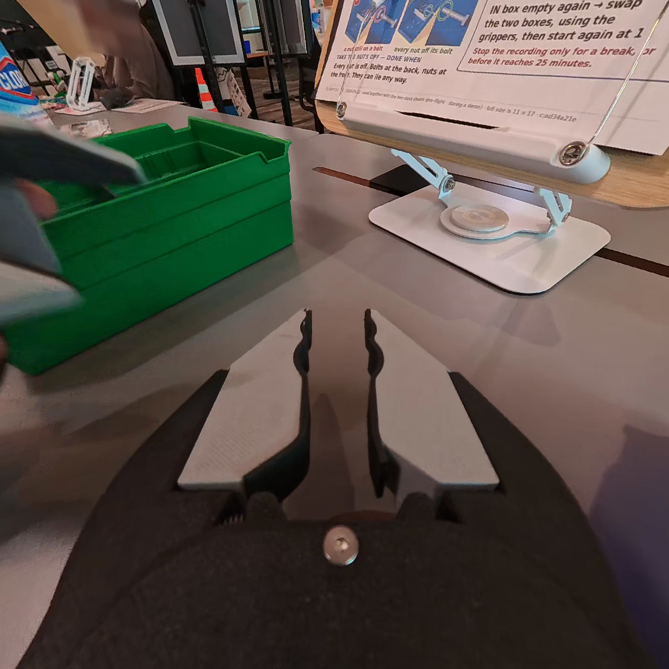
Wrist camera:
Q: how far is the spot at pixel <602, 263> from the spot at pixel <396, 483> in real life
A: 34.0 cm
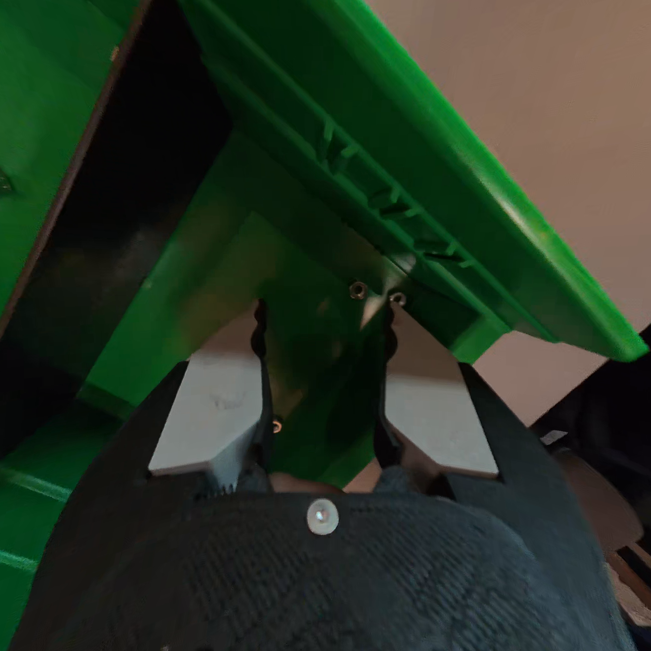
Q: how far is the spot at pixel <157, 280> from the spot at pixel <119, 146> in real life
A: 8.7 cm
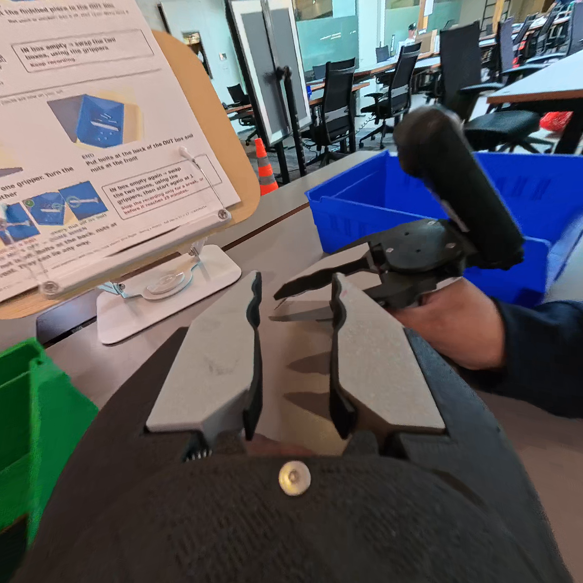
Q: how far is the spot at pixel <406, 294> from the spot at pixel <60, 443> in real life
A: 25.4 cm
